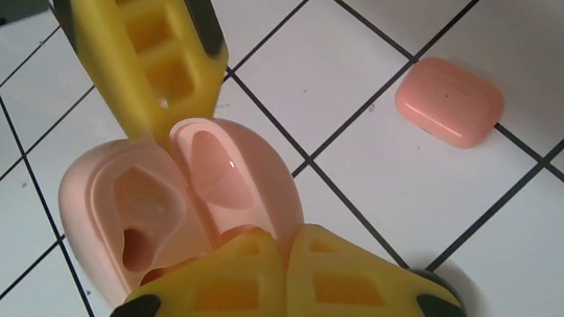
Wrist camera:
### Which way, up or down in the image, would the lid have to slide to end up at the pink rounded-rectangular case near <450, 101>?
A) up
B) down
A)

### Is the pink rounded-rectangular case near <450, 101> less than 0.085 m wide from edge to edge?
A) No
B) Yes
B)

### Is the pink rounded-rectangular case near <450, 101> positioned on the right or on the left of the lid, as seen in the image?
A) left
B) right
B)

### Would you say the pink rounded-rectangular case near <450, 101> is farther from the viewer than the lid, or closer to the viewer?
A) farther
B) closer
A)

